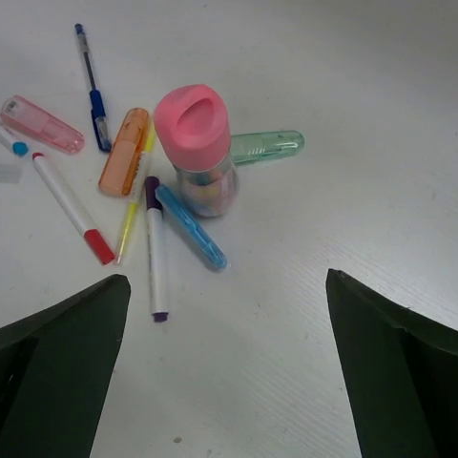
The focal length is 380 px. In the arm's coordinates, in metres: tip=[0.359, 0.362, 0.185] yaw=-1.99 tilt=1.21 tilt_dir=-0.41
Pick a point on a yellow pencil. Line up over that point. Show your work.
Yellow pencil: pixel (146, 156)
Spot straight below the gripper: (237, 322)
Error right in the picture ≈ -0.078 m
Error up in the picture ≈ 0.141 m
Picture right, in the arm's axes = (cos(yaw), sin(yaw)) = (cos(-1.99), sin(-1.99)) = (-0.407, -0.913)
Picture up, in the arm's axes = (-sin(yaw), cos(yaw)) = (0.913, -0.407)
Move = error right · picture right + error up · picture up = -0.078 · (-0.407, -0.913) + 0.141 · (0.913, -0.407) = (0.160, 0.014) m
Target = tip + move = (0.359, 0.362) + (0.160, 0.014) = (0.519, 0.376) m
Distance to move = √(0.160² + 0.014²) = 0.161 m
Lined up already (within 0.02 m)? 0.161 ≥ 0.02, so no
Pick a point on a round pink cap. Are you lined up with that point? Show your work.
Round pink cap: pixel (191, 116)
Spot straight below the gripper: (237, 322)
Error right in the picture ≈ -0.021 m
Error up in the picture ≈ 0.095 m
Picture right, in the arm's axes = (cos(yaw), sin(yaw)) = (cos(-1.99), sin(-1.99)) = (-0.407, -0.913)
Picture up, in the arm's axes = (-sin(yaw), cos(yaw)) = (0.913, -0.407)
Move = error right · picture right + error up · picture up = -0.021 · (-0.407, -0.913) + 0.095 · (0.913, -0.407) = (0.095, -0.019) m
Target = tip + move = (0.359, 0.362) + (0.095, -0.019) = (0.454, 0.343) m
Distance to move = √(0.095² + (-0.019)²) = 0.097 m
Lined up (within 0.02 m)? 0.097 ≥ 0.02, so no
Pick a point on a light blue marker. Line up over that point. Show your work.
Light blue marker: pixel (172, 204)
Spot straight below the gripper: (237, 322)
Error right in the picture ≈ -0.051 m
Error up in the picture ≈ 0.091 m
Picture right, in the arm's axes = (cos(yaw), sin(yaw)) = (cos(-1.99), sin(-1.99)) = (-0.407, -0.913)
Picture up, in the arm's axes = (-sin(yaw), cos(yaw)) = (0.913, -0.407)
Move = error right · picture right + error up · picture up = -0.051 · (-0.407, -0.913) + 0.091 · (0.913, -0.407) = (0.104, 0.010) m
Target = tip + move = (0.359, 0.362) + (0.104, 0.010) = (0.463, 0.372) m
Distance to move = √(0.104² + 0.010²) = 0.104 m
Lined up already (within 0.02 m)? 0.104 ≥ 0.02, so no
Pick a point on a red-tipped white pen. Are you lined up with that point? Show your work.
Red-tipped white pen: pixel (46, 169)
Spot straight below the gripper: (237, 322)
Error right in the picture ≈ -0.165 m
Error up in the picture ≈ 0.130 m
Picture right, in the arm's axes = (cos(yaw), sin(yaw)) = (cos(-1.99), sin(-1.99)) = (-0.407, -0.913)
Picture up, in the arm's axes = (-sin(yaw), cos(yaw)) = (0.913, -0.407)
Move = error right · picture right + error up · picture up = -0.165 · (-0.407, -0.913) + 0.130 · (0.913, -0.407) = (0.186, 0.098) m
Target = tip + move = (0.359, 0.362) + (0.186, 0.098) = (0.545, 0.460) m
Distance to move = √(0.186² + 0.098²) = 0.210 m
Lined up (within 0.02 m)? 0.210 ≥ 0.02, so no
